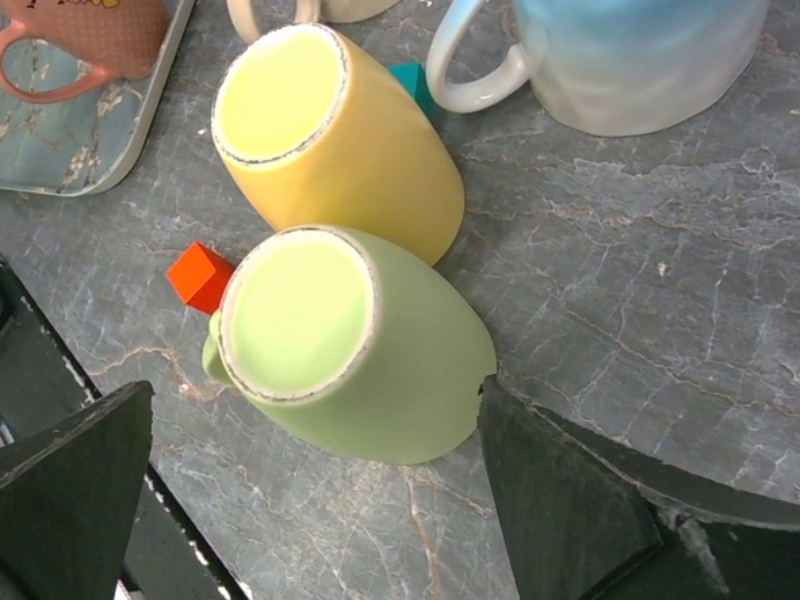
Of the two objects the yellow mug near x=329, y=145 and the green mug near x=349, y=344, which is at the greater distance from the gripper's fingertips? the yellow mug
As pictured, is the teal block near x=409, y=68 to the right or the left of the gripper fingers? right
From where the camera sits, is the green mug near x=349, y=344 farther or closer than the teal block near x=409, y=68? closer
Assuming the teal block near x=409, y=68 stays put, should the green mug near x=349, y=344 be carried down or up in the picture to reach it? up
